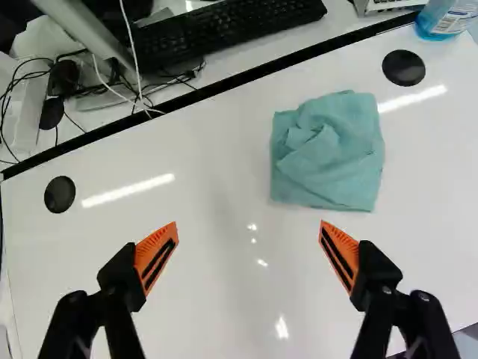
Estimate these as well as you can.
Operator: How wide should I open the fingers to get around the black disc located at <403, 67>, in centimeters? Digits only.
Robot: 9.0
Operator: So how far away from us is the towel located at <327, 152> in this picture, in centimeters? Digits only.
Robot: 32.3
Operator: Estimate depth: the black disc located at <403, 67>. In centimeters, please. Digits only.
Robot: 37.1
